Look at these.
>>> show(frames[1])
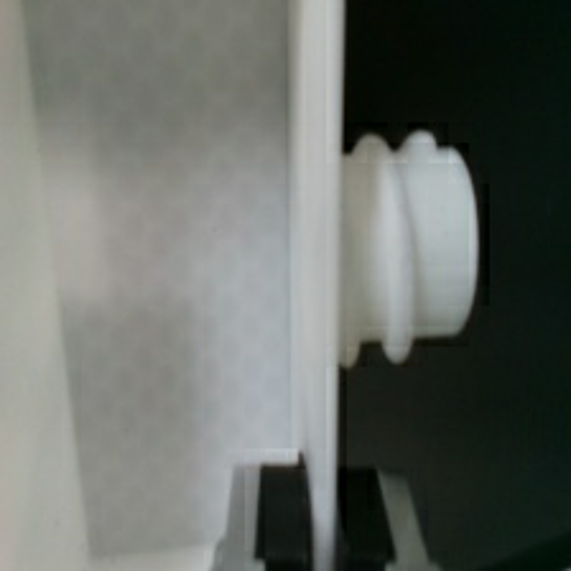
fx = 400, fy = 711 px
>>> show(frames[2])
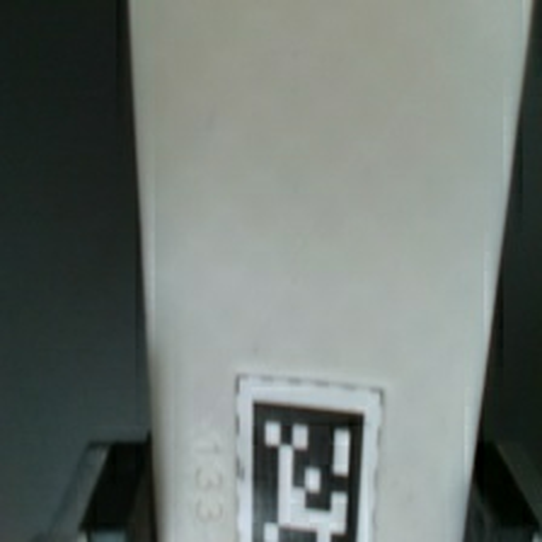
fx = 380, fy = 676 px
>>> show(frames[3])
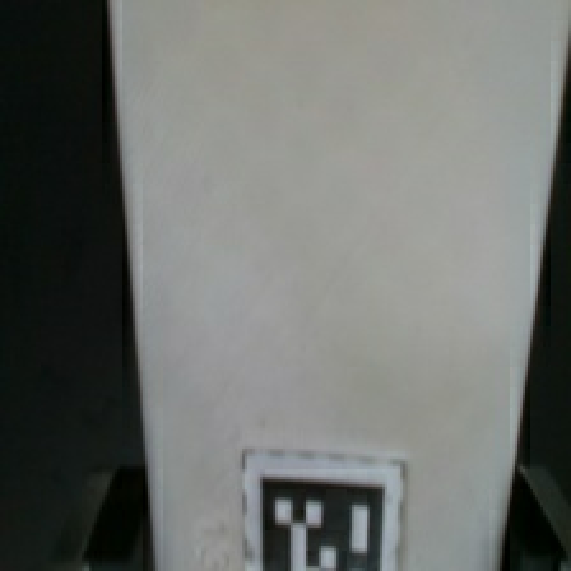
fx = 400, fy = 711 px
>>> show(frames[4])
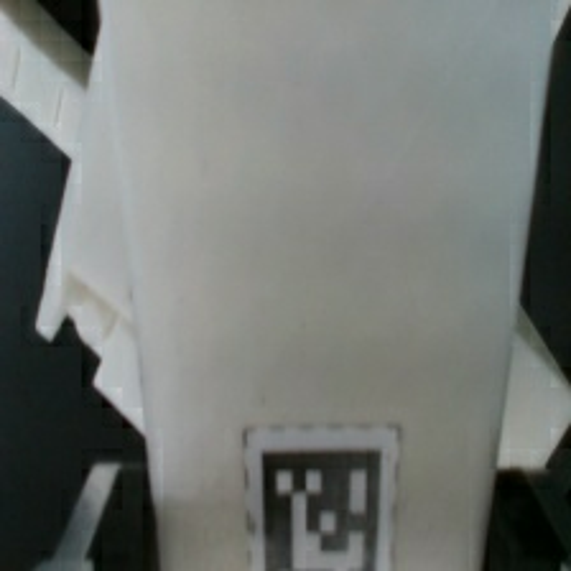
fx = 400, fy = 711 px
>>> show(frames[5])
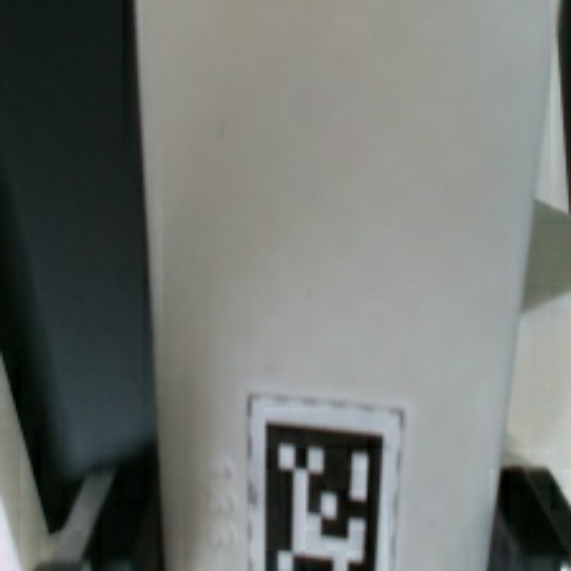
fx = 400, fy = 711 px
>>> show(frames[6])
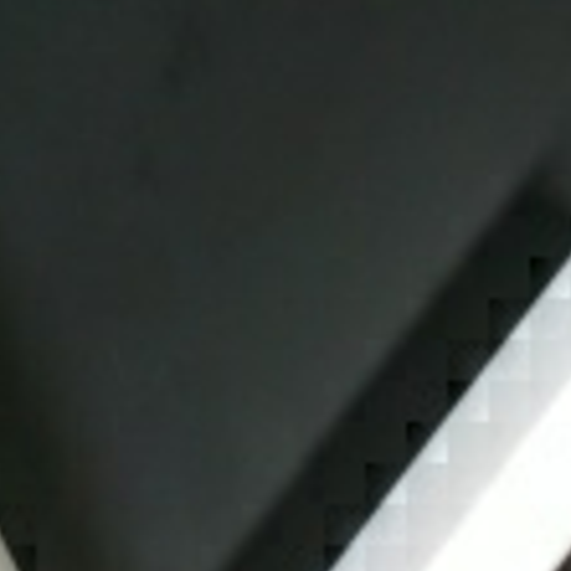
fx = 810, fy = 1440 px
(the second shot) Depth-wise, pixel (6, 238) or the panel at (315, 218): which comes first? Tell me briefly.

The panel at (315, 218) is closer to the camera.

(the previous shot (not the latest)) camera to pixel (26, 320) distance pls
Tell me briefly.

That's 280 mm.

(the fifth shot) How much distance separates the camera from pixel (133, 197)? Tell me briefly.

About 267 mm from the camera.

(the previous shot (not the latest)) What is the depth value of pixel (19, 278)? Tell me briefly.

I'd say 275 mm.

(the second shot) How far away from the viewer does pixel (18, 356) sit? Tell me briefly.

165 mm, roughly.

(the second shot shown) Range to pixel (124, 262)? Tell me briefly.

158 mm or so.

